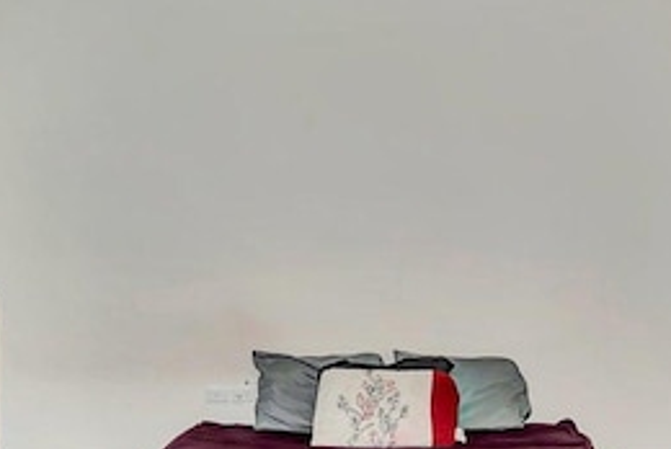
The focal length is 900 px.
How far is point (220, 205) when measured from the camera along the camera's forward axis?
4.56 metres

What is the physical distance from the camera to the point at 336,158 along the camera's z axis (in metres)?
4.54

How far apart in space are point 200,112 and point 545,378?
219 cm

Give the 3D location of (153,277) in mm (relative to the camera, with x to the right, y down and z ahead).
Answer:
(-905, 263, 4575)

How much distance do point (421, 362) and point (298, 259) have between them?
3.00 ft

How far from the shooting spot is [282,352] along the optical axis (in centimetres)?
456

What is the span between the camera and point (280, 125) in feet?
14.9

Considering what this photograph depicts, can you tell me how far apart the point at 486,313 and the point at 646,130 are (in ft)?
4.03

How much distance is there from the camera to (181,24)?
15.0 feet

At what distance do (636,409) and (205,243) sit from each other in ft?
7.59

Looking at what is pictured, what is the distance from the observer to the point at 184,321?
4567 mm

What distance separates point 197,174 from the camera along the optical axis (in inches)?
180

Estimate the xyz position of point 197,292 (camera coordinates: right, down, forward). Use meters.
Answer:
(-0.69, 0.34, 4.57)

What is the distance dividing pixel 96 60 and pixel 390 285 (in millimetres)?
1862

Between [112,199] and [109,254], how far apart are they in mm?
272

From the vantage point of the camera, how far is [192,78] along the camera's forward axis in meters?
4.58

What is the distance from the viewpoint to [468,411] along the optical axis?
151 inches

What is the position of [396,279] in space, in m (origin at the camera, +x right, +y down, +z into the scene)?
(0.31, 0.28, 4.53)
